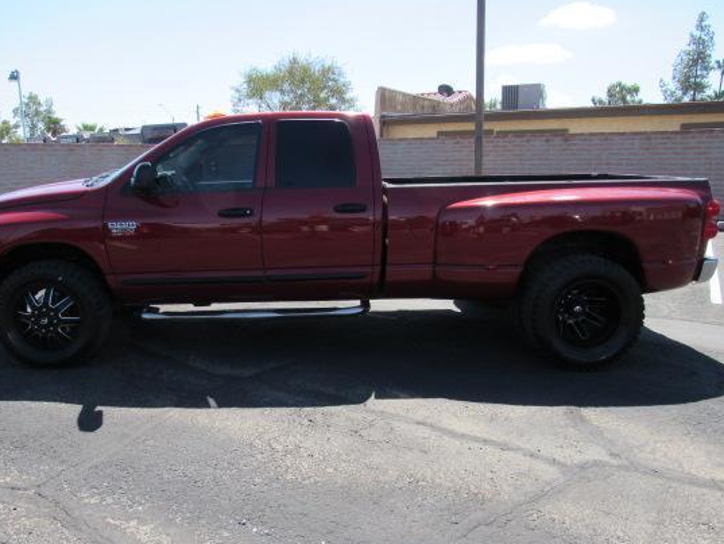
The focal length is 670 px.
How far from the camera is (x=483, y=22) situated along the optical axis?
12.3 meters

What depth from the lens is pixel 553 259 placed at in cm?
527

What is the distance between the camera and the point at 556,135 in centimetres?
1694

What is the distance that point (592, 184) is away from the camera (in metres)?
5.34

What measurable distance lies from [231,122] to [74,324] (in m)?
1.98

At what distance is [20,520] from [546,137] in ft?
52.2

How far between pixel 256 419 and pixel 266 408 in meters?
0.18

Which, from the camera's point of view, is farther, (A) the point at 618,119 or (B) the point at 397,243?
(A) the point at 618,119

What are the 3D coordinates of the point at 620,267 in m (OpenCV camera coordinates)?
(1.96, -0.03, 5.19)

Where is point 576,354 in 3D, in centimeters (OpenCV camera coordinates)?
(164, 63, 522)

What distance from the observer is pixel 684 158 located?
15930 mm

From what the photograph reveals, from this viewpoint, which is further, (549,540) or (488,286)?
(488,286)

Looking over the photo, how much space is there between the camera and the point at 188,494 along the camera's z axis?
3368 millimetres

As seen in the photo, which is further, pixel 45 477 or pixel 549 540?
pixel 45 477

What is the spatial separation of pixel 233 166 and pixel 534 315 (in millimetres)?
2569

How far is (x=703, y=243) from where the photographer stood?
5.35 meters

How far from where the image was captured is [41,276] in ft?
16.4

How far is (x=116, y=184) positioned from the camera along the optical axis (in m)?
5.08

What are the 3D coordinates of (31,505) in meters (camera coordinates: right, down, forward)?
(-1.62, 1.15, 3.25)

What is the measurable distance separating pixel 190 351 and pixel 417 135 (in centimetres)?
2101

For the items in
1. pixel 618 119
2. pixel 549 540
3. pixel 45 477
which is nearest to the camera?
pixel 549 540

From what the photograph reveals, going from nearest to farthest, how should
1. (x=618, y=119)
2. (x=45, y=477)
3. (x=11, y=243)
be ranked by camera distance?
(x=45, y=477)
(x=11, y=243)
(x=618, y=119)

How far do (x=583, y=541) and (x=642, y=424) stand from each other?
1.49 meters
